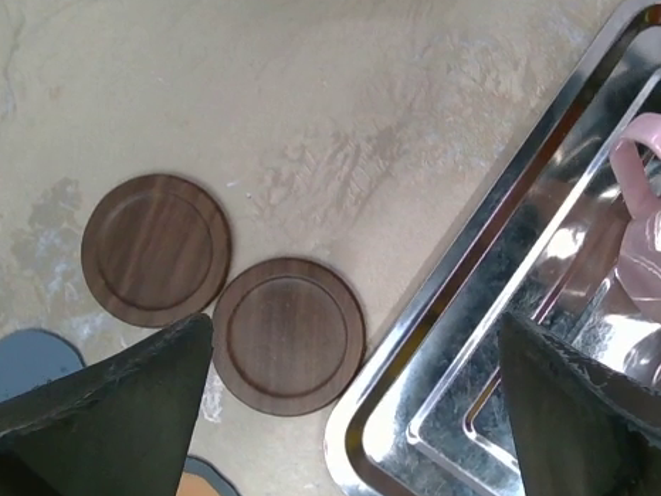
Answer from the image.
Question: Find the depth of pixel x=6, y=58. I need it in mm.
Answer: 359

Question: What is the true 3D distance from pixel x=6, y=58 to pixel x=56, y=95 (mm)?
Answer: 41

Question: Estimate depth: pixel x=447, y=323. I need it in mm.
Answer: 314

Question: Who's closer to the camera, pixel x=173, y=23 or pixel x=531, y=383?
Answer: pixel x=531, y=383

